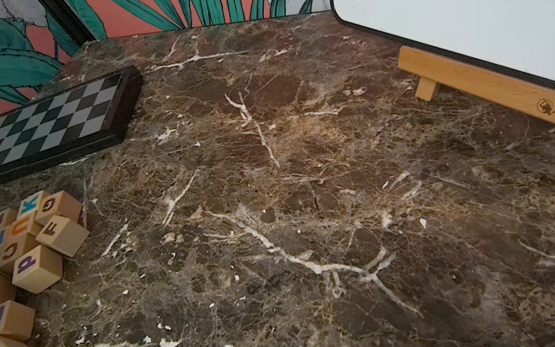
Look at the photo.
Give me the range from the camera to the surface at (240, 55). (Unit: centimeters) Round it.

56

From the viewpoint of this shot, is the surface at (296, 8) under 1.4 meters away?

yes

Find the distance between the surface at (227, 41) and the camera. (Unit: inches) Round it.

24

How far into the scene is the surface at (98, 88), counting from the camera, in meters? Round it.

0.60

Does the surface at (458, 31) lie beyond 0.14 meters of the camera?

yes

